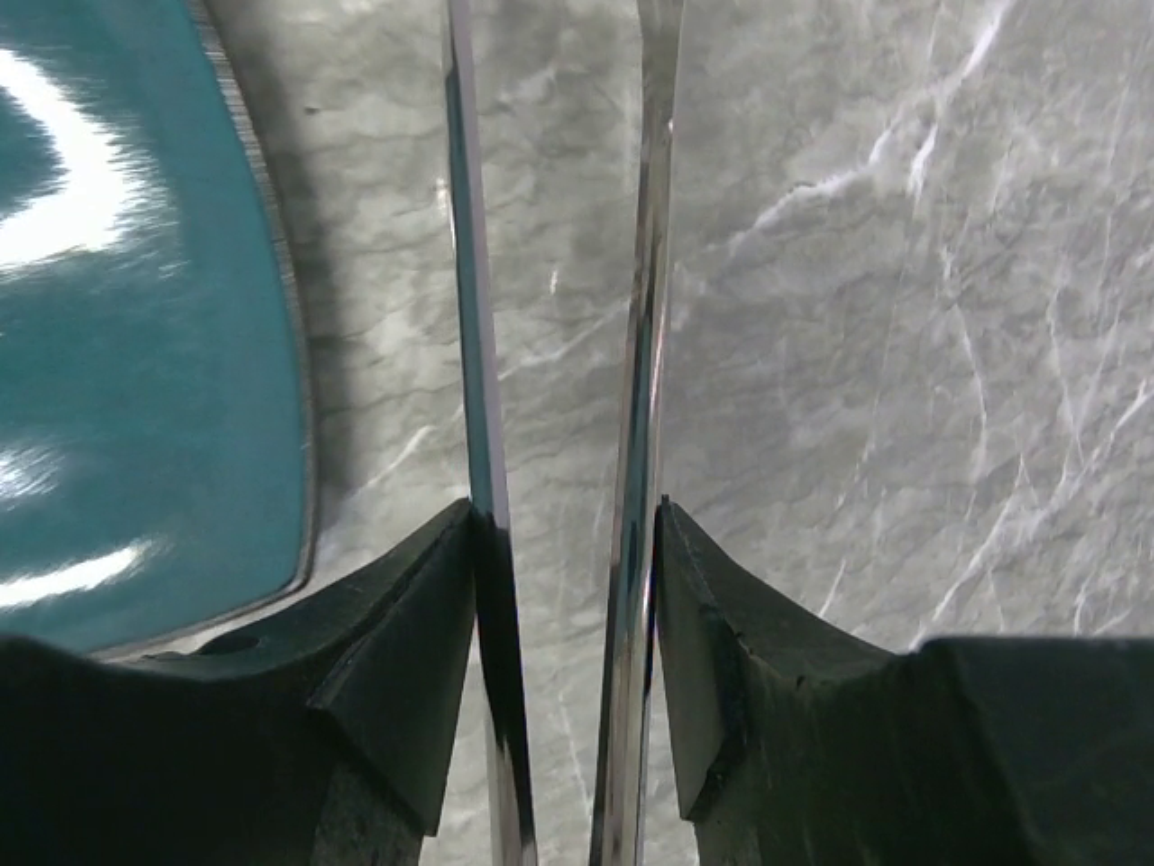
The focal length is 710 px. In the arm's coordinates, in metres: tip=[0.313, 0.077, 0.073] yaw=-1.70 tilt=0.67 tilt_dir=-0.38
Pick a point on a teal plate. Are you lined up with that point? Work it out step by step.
Teal plate: pixel (157, 442)
Where the gripper would land if lowered straight down: (530, 438)
Offset right in the picture ≈ -0.095 m
Offset up in the picture ≈ 0.009 m
Picture right, in the arm's axes = (cos(yaw), sin(yaw)) = (cos(-1.70), sin(-1.70)) = (-0.129, -0.992)
Picture up, in the arm's axes = (-sin(yaw), cos(yaw)) = (0.992, -0.129)
Move = offset right × picture right + offset up × picture up = -0.095 × (-0.129, -0.992) + 0.009 × (0.992, -0.129) = (0.021, 0.093) m
New position = tip + move = (0.313, 0.077) + (0.021, 0.093) = (0.334, 0.170) m
Distance to move = √(0.021² + 0.093²) = 0.095 m
Lined up (within 0.02 m)? 0.095 ≥ 0.02, so no
